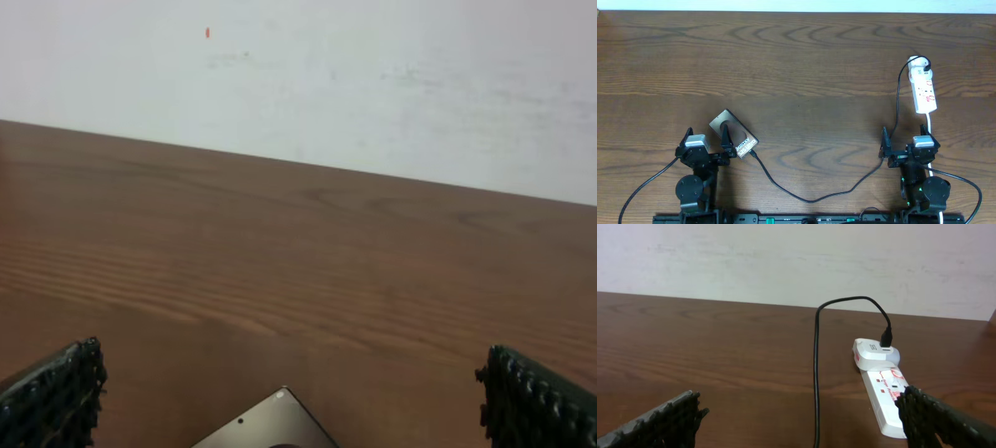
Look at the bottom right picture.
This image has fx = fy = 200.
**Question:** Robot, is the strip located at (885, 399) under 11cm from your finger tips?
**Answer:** No.

